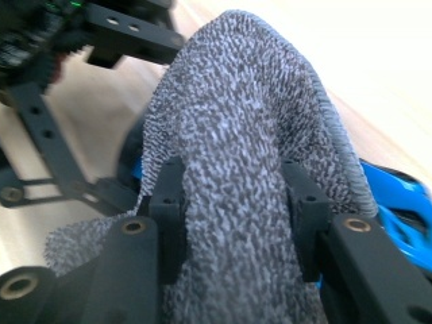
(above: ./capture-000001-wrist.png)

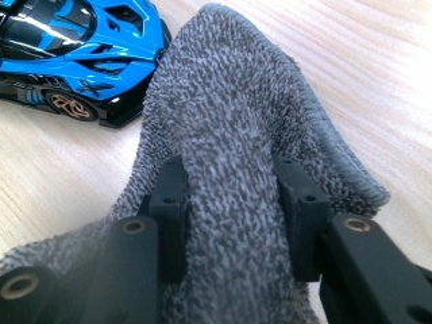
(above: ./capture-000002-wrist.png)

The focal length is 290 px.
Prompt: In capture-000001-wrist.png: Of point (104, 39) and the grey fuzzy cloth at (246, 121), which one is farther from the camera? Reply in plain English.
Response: Point (104, 39).

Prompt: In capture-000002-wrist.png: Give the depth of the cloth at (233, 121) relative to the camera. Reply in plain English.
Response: It's roughly 8.7 cm from the lens.

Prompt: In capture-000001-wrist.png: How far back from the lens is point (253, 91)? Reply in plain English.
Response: Somewhere near 8.7 cm.

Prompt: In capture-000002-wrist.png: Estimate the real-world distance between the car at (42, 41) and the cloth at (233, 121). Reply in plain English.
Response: Looks like 8.8 cm.

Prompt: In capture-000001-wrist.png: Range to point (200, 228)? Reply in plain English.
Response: Somewhere near 7.0 cm.

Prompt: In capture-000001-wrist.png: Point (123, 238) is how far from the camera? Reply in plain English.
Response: 6.3 cm, roughly.

